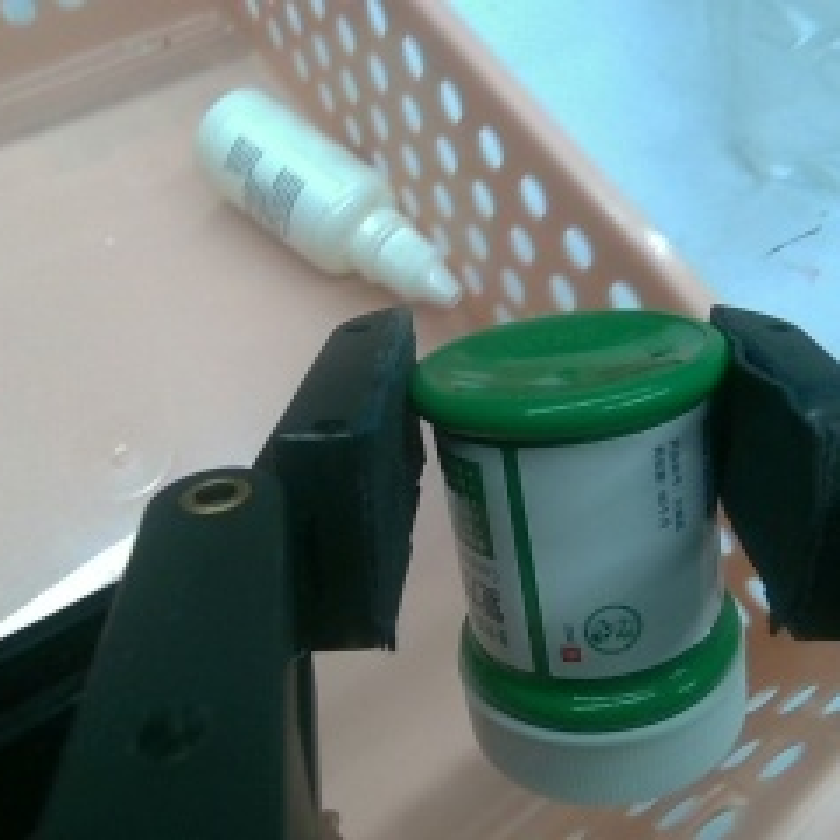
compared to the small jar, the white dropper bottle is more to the left in this shot.
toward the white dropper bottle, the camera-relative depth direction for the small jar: farther
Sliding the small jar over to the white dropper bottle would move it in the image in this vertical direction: up.
